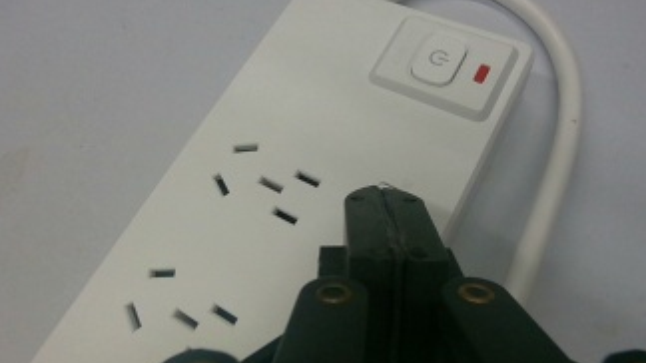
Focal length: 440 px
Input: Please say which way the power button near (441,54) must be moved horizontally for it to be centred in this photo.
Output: left
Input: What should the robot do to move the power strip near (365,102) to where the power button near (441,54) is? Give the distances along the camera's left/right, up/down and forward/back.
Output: right: 2.3 centimeters, up: 1.5 centimeters, back: 0.1 centimeters
